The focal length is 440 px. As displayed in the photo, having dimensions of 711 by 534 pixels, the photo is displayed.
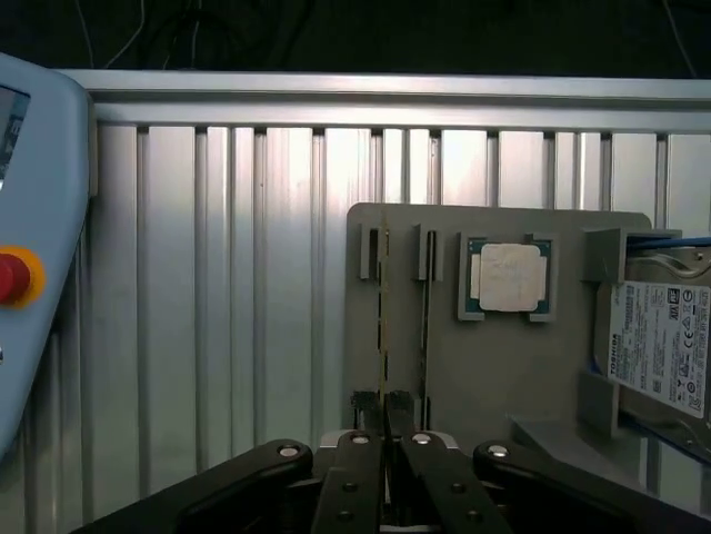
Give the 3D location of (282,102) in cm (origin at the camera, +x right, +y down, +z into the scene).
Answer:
(-4.9, -11.6, 29.8)

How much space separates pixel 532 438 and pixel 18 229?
0.336 m

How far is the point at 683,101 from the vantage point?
0.301 m

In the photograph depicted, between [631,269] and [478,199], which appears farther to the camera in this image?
[478,199]

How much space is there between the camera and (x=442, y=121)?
299 mm

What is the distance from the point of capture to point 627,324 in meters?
0.257

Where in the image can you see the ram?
[384,323]

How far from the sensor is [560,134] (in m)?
0.301

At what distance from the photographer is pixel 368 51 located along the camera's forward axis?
43.38 inches

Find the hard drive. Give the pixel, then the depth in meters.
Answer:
[658,347], 0.230 meters

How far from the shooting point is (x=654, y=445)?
1.011 feet

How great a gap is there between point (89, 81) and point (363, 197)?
20.1 cm

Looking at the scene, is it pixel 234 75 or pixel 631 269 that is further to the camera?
pixel 234 75

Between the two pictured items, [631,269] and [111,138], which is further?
[111,138]

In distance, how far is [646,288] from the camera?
24.1 centimetres

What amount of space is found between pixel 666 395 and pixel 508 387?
3.66 inches

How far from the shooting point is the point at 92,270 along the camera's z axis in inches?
11.67

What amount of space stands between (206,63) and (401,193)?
3.360 ft

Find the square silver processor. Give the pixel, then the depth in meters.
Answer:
[509,278], 0.281 meters

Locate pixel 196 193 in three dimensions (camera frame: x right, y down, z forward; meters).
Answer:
(-0.109, -0.055, 0.299)
